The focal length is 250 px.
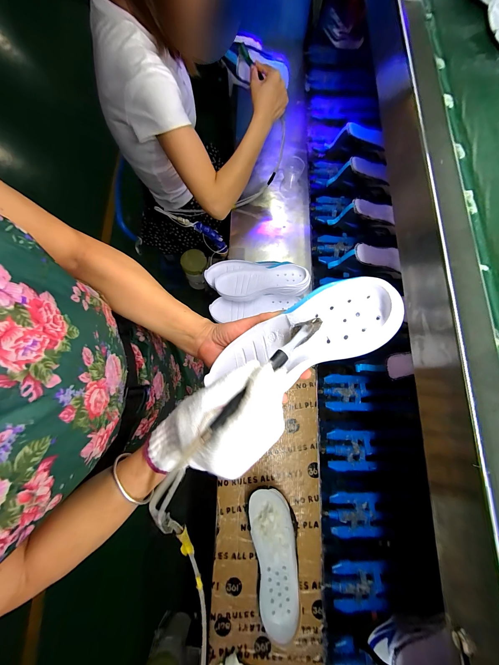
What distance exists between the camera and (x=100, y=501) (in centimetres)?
25.6

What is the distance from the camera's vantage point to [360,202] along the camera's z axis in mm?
672

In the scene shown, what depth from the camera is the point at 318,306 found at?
271 millimetres

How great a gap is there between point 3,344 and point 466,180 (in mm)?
488

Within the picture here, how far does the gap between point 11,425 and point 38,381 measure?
0.031m

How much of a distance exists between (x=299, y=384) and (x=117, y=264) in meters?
0.465

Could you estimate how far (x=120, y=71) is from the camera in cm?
45.9

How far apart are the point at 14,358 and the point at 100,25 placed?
25.42 inches

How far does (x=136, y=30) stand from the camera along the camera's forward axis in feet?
1.468

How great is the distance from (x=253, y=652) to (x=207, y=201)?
934 mm

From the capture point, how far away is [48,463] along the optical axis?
18.9 cm

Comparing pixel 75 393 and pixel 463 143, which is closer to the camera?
pixel 75 393

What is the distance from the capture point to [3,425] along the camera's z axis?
163 millimetres

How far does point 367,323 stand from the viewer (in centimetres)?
24.6

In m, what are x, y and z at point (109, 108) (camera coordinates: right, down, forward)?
(-0.296, -0.474, 0.519)

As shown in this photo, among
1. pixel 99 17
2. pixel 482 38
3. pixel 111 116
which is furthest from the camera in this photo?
pixel 111 116

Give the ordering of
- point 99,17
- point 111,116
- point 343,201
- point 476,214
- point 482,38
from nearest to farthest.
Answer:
point 476,214, point 482,38, point 99,17, point 111,116, point 343,201

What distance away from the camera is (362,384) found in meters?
0.639

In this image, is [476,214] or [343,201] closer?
[476,214]

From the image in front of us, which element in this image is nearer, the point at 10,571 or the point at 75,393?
the point at 75,393

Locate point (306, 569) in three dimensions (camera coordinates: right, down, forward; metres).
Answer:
(0.121, 0.502, 0.519)

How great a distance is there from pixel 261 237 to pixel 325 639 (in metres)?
0.924

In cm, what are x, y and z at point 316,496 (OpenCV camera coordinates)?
(15.0, 36.9, 55.2)
